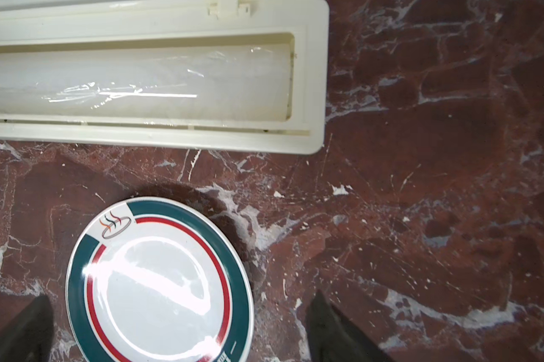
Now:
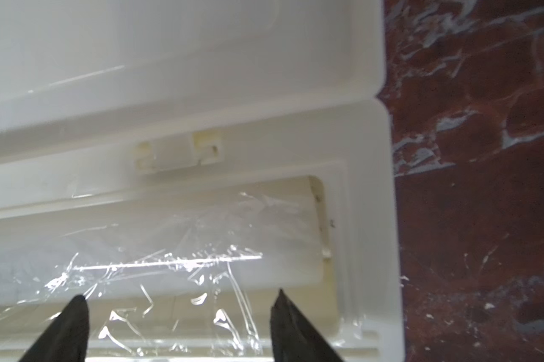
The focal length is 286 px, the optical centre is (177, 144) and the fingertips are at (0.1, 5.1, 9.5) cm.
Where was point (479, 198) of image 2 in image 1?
[402, 135]
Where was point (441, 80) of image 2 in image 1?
[384, 54]
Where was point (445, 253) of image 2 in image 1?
[378, 172]
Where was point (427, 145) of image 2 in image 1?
[372, 93]
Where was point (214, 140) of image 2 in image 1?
[247, 4]
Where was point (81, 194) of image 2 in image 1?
[173, 30]
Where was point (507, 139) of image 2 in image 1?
[421, 98]
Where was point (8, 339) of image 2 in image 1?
[100, 115]
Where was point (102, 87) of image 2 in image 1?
out of view
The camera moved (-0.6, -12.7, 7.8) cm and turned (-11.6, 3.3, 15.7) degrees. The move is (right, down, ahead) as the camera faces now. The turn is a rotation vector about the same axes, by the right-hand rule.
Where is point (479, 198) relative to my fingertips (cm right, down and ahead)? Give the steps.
In image 1: (402, 135)
Lens distortion: small
Without the rotation = (402, 135) rotated by (11.6, -3.3, -15.7) degrees = (368, 19)
Parallax in y = 19 - 198 = -179 px
Pixels from centre = 19 - 144 = -125 px
Depth = (focal length * move down - pixels from centre * move ahead) / parallax = (286 * (-12.7) - (-125) * 7.8) / (-179) = (-3632.2 - (-975)) / (-179) = -2657.2 / (-179) = 14.8 cm
Right of the camera: about 15.7 cm
Down from the camera: about 2.6 cm
Offset = (right, down, depth) - fingertips = (15.7, 2.6, 14.8) - (0.1, 5.1, 9.5) = (15.6, -2.5, 5.3) cm
Would the fingertips close on that exact spot? no
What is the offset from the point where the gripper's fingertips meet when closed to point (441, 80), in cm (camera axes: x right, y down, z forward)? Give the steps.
In image 1: (384, 54)
Lens distortion: small
Without the rotation = (384, 54) rotated by (11.6, -3.3, -15.7) degrees = (339, -66)
Parallax in y = -66 - 80 = -146 px
Pixels from centre = -66 - 144 = -210 px
Depth = (focal length * move down - pixels from centre * move ahead) / parallax = (286 * (-12.7) - (-210) * 7.8) / (-146) = (-3632.2 - (-1638)) / (-146) = -1994.2 / (-146) = 13.7 cm
Right of the camera: about 12.7 cm
Down from the camera: about -2.9 cm
Offset = (right, down, depth) - fingertips = (12.7, -2.9, 13.7) - (0.1, 5.1, 9.5) = (12.6, -8.0, 4.2) cm
Would the fingertips close on that exact spot? no
